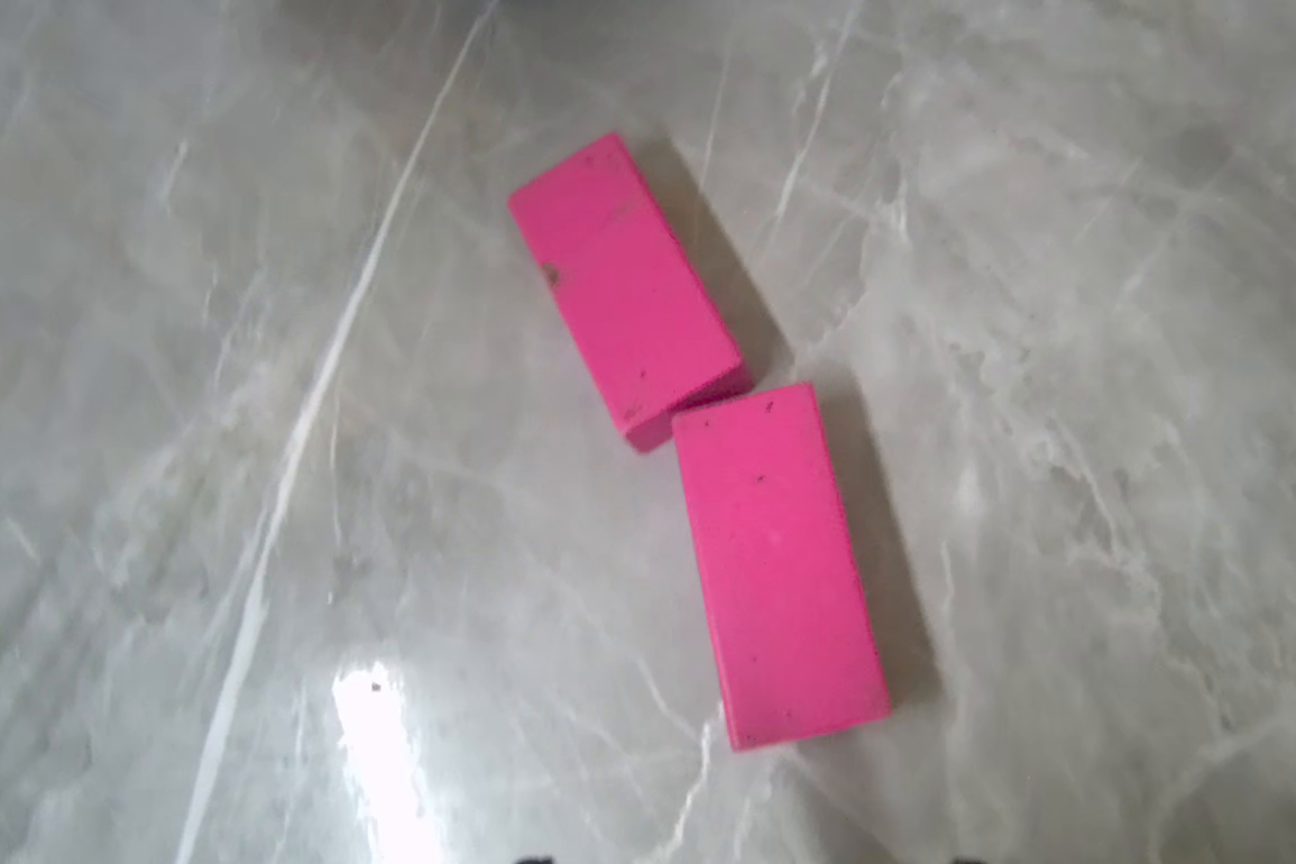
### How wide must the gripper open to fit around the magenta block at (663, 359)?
0.028 m.

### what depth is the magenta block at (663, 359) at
0.151 m.

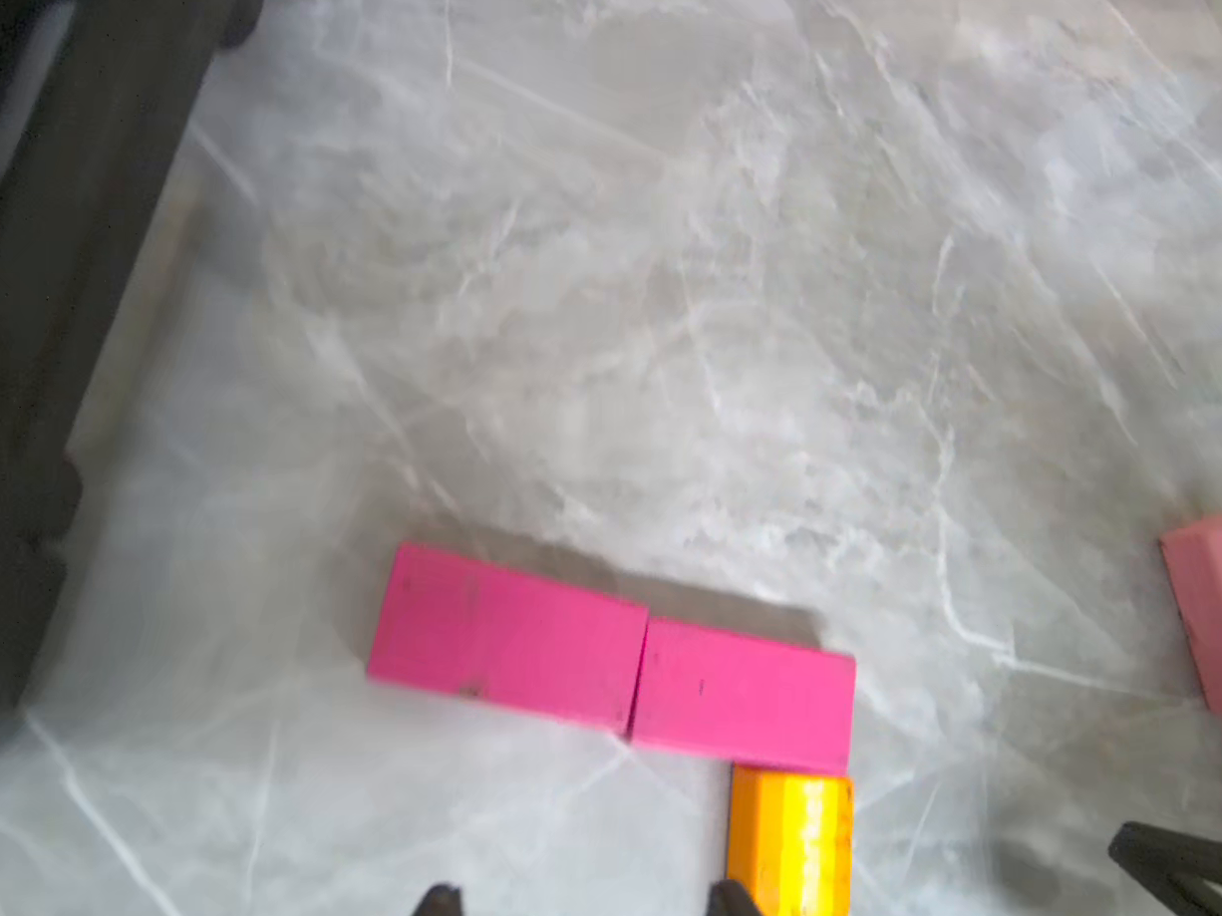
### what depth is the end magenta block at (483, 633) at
0.148 m.

